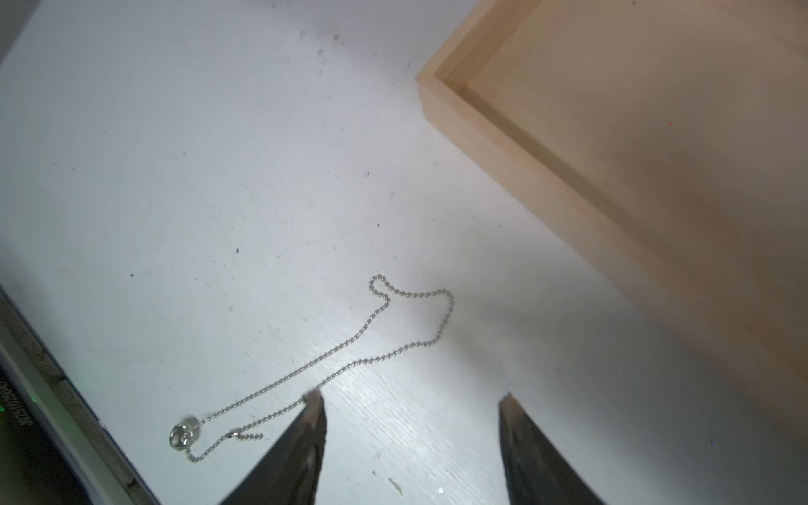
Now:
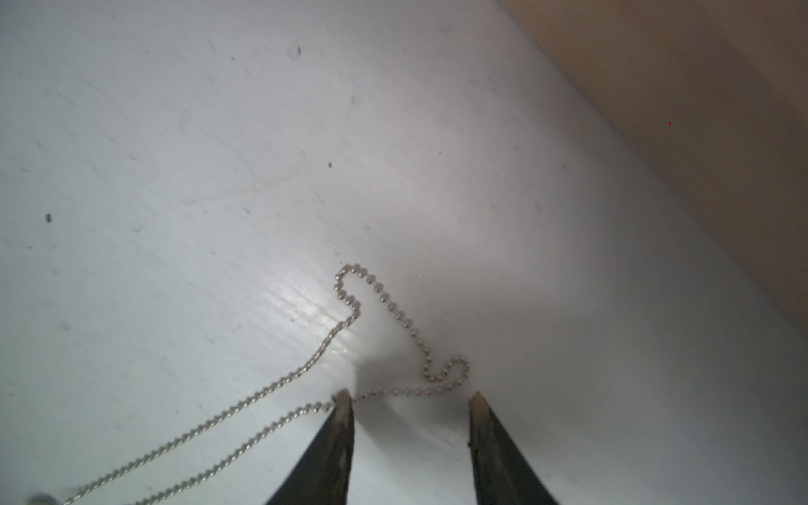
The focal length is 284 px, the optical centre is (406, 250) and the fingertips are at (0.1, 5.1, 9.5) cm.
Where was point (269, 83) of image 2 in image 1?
[352, 187]
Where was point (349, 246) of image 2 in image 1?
[384, 267]
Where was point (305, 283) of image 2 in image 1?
[360, 287]
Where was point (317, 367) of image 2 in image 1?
[362, 336]
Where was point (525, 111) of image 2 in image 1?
[477, 199]
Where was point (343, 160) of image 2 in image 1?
[385, 223]
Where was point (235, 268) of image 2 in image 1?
[324, 278]
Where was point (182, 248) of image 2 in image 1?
[299, 267]
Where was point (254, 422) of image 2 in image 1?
[321, 372]
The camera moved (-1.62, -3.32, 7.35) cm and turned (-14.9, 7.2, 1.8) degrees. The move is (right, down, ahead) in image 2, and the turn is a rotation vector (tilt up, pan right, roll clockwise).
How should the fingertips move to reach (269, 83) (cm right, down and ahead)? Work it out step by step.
In image 1: (352, 187)
Lens distortion: small
Corrected for the turn = (352, 187) rotated by (14.9, -7.2, -1.8) degrees = (303, 101)
Shift in x = 303 - 269 = 34 px
Pixels from centre = 303 - 406 = -103 px
Depth = (focal length * move right - pixels from centre * move ahead) / shift = (284 * (-1.62) - (-103) * 7.35) / 34 = (-460.08 - (-757.05)) / 34 = 296.97 / 34 = 8.7 cm
Right of the camera ~ -4.2 cm
Down from the camera ~ -4.8 cm
From the fingertips = (right, down, depth) - fingertips = (-4.2, -4.8, 8.7) - (0.1, 5.1, 9.5) = (-4.3, -9.9, -0.8) cm
Between the fingers? no
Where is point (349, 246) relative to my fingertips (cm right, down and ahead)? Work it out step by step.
In image 1: (384, 267)
Lens distortion: small
Corrected for the turn = (384, 267) rotated by (14.9, -7.2, -1.8) degrees = (346, 193)
Shift in y = 193 - 246 = -53 px
Pixels from centre = 193 - 250 = -57 px
Depth = (focal length * move down - pixels from centre * move ahead) / shift = (284 * (-3.32) - (-57) * 7.35) / (-53) = (-942.88 - (-418.95)) / (-53) = -523.93 / (-53) = 9.9 cm
Right of the camera = (x - centre x) * depth / focal length = (349 - 406) * 9.9 / 284 = -2.0 cm
Down from the camera = (y - centre y) * depth / focal length = (246 - 250) * 9.9 / 284 = -0.1 cm
From the fingertips = (right, down, depth) - fingertips = (-2.0, -0.1, 9.9) - (0.1, 5.1, 9.5) = (-2.1, -5.2, 0.4) cm
Between the fingers? no
